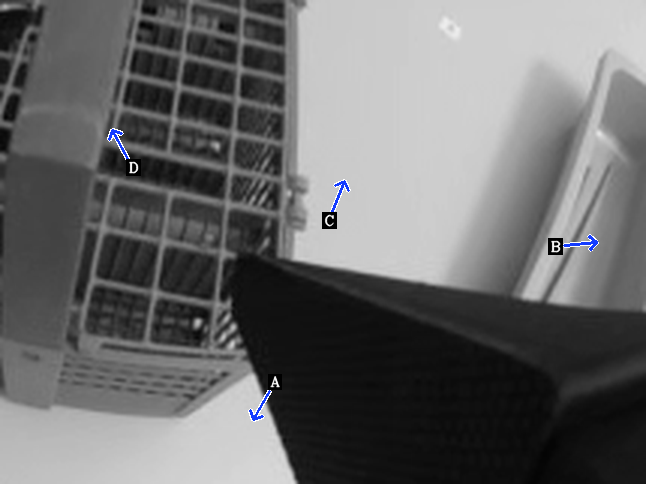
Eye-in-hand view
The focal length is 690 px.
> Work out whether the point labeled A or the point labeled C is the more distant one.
The point labeled C
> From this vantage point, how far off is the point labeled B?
44.9 cm
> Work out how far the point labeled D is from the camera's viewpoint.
21.6 cm
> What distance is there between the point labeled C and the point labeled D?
19.5 cm
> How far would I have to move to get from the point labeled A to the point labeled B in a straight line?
26.6 cm
